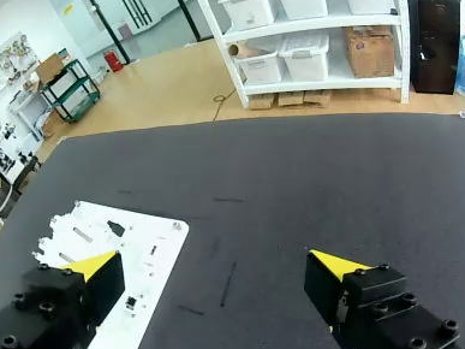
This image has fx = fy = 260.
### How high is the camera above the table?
It's 282 mm up.

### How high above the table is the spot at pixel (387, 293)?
It's 192 mm up.

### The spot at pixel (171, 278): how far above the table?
Its height is 0 mm.

